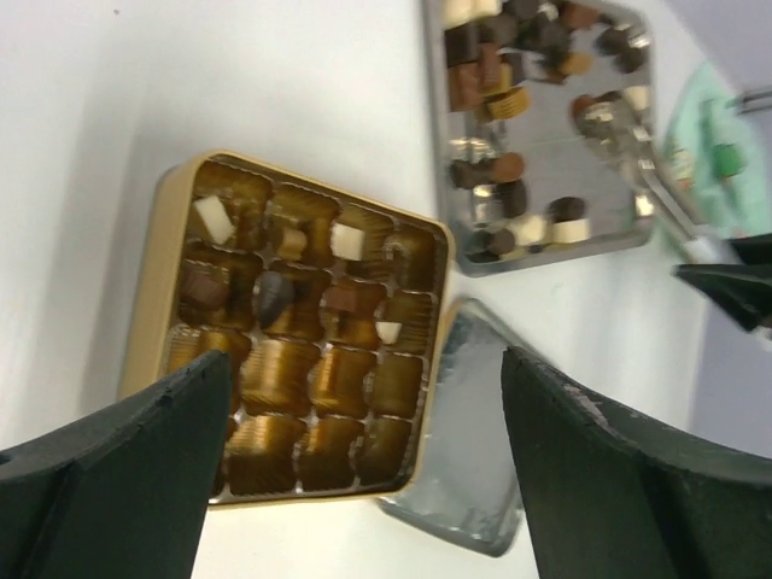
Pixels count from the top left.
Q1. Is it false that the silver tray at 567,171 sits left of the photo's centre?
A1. yes

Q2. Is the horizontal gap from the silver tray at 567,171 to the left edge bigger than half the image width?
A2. yes

